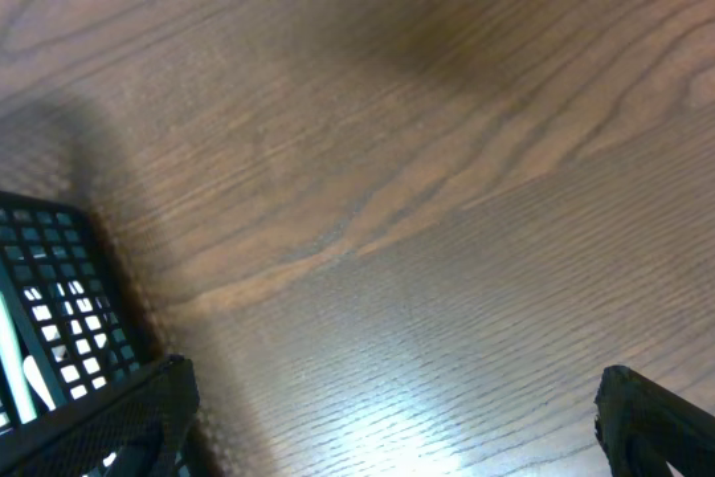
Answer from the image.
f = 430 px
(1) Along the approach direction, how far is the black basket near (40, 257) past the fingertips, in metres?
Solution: 0.145
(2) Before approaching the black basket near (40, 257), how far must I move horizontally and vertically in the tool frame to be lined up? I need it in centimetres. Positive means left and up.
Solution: [20.5, -4.2]
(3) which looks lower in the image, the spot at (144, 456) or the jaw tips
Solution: the spot at (144, 456)
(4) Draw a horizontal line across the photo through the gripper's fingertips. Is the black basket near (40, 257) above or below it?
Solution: above
